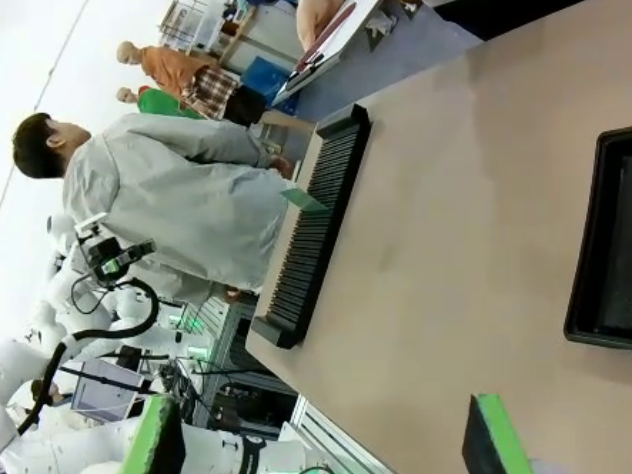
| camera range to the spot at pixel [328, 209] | 970 mm |
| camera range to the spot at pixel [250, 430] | 2216 mm |
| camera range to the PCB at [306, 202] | 1005 mm |
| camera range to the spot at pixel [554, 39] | 557 mm |
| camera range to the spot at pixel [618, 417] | 338 mm |
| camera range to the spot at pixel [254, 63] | 4329 mm |
